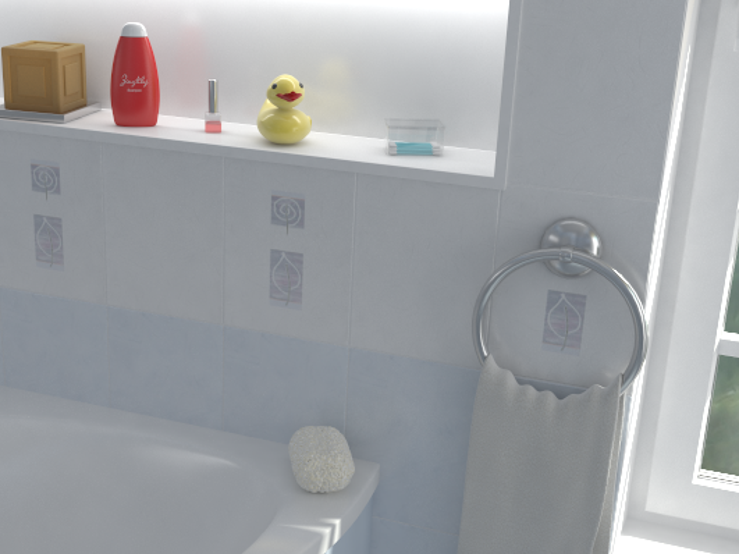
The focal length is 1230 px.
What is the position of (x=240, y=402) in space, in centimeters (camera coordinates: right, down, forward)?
(-25, 24, 235)

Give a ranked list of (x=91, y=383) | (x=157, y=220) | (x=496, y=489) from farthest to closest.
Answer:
(x=91, y=383), (x=157, y=220), (x=496, y=489)

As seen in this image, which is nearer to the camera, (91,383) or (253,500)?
(253,500)

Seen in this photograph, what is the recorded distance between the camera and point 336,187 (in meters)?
2.16

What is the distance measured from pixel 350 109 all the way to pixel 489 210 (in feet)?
1.29

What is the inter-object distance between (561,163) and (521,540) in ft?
2.15

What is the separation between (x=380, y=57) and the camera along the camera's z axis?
227cm

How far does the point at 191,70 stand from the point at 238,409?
662mm

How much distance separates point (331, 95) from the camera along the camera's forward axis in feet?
7.62

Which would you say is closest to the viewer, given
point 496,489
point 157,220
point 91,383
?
point 496,489

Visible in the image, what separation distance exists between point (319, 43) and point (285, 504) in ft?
2.77

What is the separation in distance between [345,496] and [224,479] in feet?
0.87

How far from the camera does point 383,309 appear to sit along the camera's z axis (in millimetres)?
2192

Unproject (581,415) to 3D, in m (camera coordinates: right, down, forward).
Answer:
(0.35, 0.23, 2.05)

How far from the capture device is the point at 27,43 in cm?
242

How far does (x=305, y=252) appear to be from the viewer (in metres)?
2.21

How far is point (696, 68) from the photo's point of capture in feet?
6.93

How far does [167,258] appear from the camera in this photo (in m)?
2.31

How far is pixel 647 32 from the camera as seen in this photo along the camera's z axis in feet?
6.30

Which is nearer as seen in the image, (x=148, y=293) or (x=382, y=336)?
(x=382, y=336)

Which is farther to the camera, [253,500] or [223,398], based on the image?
[223,398]

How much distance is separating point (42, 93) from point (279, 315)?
2.06ft

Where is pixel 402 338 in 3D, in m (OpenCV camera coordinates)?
(0.06, 0.11, 2.19)
